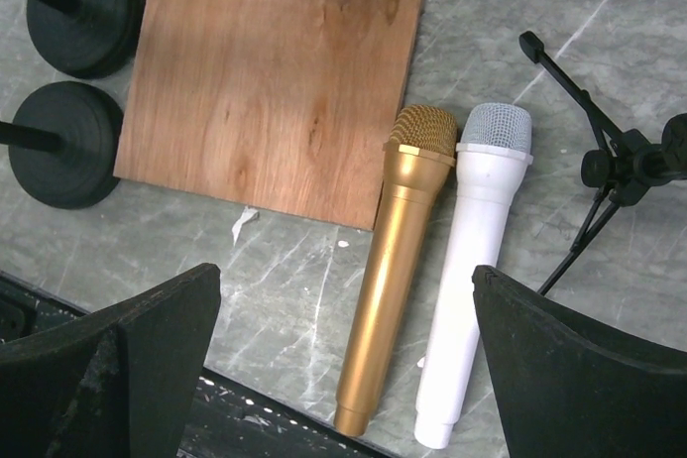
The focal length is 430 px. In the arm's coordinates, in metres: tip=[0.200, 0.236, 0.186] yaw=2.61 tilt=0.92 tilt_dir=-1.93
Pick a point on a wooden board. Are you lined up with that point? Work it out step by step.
Wooden board: at (273, 61)
Spot straight below the gripper: (398, 253)
Gap right in the image ~ -0.098 m
Gap up in the image ~ 0.144 m
Image right, in the arm's axes = (cos(yaw), sin(yaw)) = (cos(2.61), sin(2.61)) = (-0.862, 0.507)
Image up, in the arm's axes = (-sin(yaw), cos(yaw)) = (-0.507, -0.862)
Move = gap right * image right + gap up * image up = -0.098 * (-0.862, 0.507) + 0.144 * (-0.507, -0.862) = (0.011, -0.174) m
Target = tip + move = (0.200, 0.236) + (0.011, -0.174) = (0.211, 0.062) m
Distance to move = sqrt(0.011**2 + (-0.174)**2) = 0.174 m
Lined up (within 0.02 m)? 0.174 >= 0.02, so no
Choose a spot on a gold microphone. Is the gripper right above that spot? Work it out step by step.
Gold microphone: at (418, 148)
Spot straight below the gripper: (398, 253)
Gap right in the image ~ 0.015 m
Gap up in the image ~ 0.067 m
Image right, in the arm's axes = (cos(yaw), sin(yaw)) = (cos(2.61), sin(2.61)) = (-0.862, 0.507)
Image up, in the arm's axes = (-sin(yaw), cos(yaw)) = (-0.507, -0.862)
Move = gap right * image right + gap up * image up = 0.015 * (-0.862, 0.507) + 0.067 * (-0.507, -0.862) = (-0.047, -0.050) m
Target = tip + move = (0.200, 0.236) + (-0.047, -0.050) = (0.153, 0.186) m
Distance to move = sqrt((-0.047)**2 + (-0.050)**2) = 0.069 m
Lined up (within 0.02 m)? 0.069 >= 0.02, so no
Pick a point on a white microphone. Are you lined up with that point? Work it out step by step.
White microphone: at (494, 146)
Spot straight below the gripper: (398, 253)
Gap right in the image ~ 0.061 m
Gap up in the image ~ 0.067 m
Image right, in the arm's axes = (cos(yaw), sin(yaw)) = (cos(2.61), sin(2.61)) = (-0.862, 0.507)
Image up, in the arm's axes = (-sin(yaw), cos(yaw)) = (-0.507, -0.862)
Move = gap right * image right + gap up * image up = 0.061 * (-0.862, 0.507) + 0.067 * (-0.507, -0.862) = (-0.087, -0.027) m
Target = tip + move = (0.200, 0.236) + (-0.087, -0.027) = (0.113, 0.209) m
Distance to move = sqrt((-0.087)**2 + (-0.027)**2) = 0.091 m
Lined up (within 0.02 m)? 0.091 >= 0.02, so no
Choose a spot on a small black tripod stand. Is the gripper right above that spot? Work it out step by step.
Small black tripod stand: at (631, 165)
Spot straight below the gripper: (398, 253)
Gap right in the image ~ 0.131 m
Gap up in the image ~ 0.051 m
Image right, in the arm's axes = (cos(yaw), sin(yaw)) = (cos(2.61), sin(2.61)) = (-0.862, 0.507)
Image up, in the arm's axes = (-sin(yaw), cos(yaw)) = (-0.507, -0.862)
Move = gap right * image right + gap up * image up = 0.131 * (-0.862, 0.507) + 0.051 * (-0.507, -0.862) = (-0.139, 0.022) m
Target = tip + move = (0.200, 0.236) + (-0.139, 0.022) = (0.061, 0.258) m
Distance to move = sqrt((-0.139)**2 + 0.022**2) = 0.141 m
Lined up (within 0.02 m)? 0.141 >= 0.02, so no
